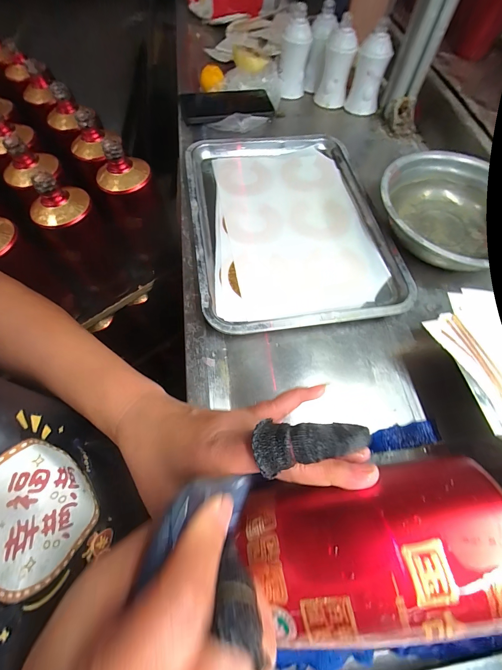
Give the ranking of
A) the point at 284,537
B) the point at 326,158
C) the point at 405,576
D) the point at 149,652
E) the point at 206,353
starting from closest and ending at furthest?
the point at 149,652 < the point at 405,576 < the point at 284,537 < the point at 206,353 < the point at 326,158

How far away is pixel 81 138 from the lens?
43.3 centimetres

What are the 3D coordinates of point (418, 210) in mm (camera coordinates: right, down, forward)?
(247, -184, 429)

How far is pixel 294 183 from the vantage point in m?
0.47

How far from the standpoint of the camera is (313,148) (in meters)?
0.48

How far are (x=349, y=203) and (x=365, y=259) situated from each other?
0.11 meters

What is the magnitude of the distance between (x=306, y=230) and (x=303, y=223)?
0.51 inches

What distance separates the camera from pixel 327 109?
567mm

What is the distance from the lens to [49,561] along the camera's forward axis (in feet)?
0.59

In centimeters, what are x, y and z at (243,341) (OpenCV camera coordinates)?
(-0.8, 0.7, 32.9)

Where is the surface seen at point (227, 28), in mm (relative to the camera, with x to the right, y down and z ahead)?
(-56, -723, 686)

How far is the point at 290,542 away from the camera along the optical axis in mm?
159

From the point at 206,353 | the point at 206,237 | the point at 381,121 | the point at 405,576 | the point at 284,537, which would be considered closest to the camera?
the point at 405,576

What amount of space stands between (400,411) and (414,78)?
1.843 ft

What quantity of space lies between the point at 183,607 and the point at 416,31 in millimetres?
717

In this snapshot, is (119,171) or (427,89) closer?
(119,171)

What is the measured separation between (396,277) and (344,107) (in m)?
0.42

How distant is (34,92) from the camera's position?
51.4 centimetres

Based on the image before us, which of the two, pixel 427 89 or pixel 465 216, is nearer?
pixel 465 216

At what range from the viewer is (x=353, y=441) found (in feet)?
0.47

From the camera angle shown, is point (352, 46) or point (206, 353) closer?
point (206, 353)

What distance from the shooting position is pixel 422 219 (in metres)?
0.42

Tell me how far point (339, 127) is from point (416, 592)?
700mm
